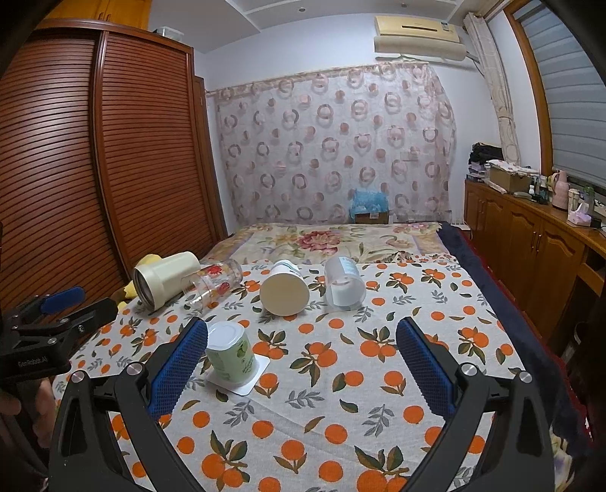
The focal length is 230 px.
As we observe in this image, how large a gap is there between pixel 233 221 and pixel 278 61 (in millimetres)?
1817

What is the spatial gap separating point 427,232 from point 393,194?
34.42 inches

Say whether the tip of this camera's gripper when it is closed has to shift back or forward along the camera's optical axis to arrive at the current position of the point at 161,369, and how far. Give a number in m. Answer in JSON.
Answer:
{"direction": "back", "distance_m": 0.064}

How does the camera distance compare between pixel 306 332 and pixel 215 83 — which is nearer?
pixel 306 332

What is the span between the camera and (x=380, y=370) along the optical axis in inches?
8.86

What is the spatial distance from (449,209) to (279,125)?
1.829m

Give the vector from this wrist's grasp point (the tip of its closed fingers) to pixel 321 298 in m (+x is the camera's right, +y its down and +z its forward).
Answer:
(0.031, 0.034, 0.242)

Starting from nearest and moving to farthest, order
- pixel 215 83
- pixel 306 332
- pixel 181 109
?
pixel 306 332, pixel 181 109, pixel 215 83

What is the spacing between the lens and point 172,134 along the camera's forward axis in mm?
1034

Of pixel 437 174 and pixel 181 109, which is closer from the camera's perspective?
pixel 181 109

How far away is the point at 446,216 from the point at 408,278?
1997mm

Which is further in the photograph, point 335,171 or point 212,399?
point 335,171

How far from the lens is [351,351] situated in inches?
10.25

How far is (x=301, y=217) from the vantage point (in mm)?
2341

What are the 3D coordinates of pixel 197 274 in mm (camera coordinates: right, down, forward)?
(-177, 33, 367)

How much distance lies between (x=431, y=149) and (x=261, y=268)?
203.5 centimetres

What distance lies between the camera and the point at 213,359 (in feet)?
0.703

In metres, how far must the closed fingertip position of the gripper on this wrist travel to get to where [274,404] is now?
0.141

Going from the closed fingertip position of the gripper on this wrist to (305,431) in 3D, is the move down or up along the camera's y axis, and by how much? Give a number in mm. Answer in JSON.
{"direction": "down", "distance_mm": 127}

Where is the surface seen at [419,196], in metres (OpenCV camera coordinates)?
(1.109, -0.552, 1.941)

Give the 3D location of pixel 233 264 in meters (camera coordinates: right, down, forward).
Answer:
(-0.126, 0.017, 0.422)

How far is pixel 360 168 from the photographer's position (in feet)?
6.648

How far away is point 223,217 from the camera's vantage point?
2.442m

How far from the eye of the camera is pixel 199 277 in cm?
36.1

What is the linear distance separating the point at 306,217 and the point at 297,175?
430 mm

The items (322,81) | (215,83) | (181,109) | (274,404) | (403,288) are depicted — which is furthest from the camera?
(215,83)

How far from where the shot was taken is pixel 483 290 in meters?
0.704
